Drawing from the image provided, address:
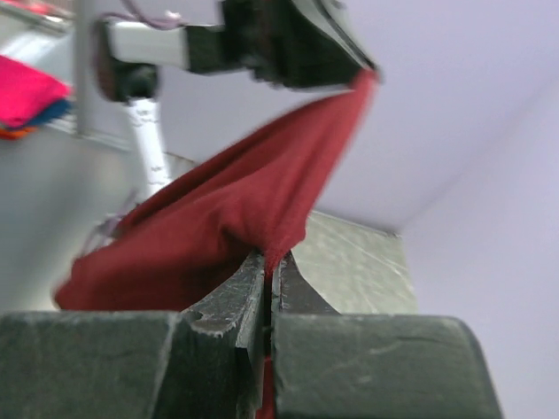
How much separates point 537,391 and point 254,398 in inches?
32.27

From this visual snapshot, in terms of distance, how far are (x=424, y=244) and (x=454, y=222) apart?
0.118m

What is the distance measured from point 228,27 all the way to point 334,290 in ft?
2.279

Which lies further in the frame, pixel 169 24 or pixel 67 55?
pixel 67 55

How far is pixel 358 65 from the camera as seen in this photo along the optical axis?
0.878 ft

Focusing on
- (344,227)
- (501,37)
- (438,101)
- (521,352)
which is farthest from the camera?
(344,227)

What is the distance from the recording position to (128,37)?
0.517 m

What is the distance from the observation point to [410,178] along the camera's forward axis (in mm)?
1045

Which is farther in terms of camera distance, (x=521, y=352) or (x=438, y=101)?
(x=438, y=101)

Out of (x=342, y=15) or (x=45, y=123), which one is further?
(x=45, y=123)

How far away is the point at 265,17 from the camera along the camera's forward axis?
307 millimetres

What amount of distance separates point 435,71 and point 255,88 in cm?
42.7

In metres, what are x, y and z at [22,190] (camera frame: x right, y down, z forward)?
(-0.554, -0.040, 0.752)

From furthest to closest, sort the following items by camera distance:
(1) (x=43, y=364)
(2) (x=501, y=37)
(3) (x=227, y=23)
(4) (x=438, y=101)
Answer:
(4) (x=438, y=101)
(2) (x=501, y=37)
(3) (x=227, y=23)
(1) (x=43, y=364)

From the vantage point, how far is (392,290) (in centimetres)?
99.3

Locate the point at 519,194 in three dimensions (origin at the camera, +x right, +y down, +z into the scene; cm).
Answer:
(56.7, -3.6, 80.4)

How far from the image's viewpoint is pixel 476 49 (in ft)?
2.514

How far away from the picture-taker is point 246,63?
0.414m

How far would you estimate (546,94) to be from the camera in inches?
32.17

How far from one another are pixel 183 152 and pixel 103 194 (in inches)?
9.85

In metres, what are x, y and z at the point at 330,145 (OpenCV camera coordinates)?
(0.027, -0.033, 0.180)

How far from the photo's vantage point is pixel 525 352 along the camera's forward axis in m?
0.687

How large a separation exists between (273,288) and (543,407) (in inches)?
31.65
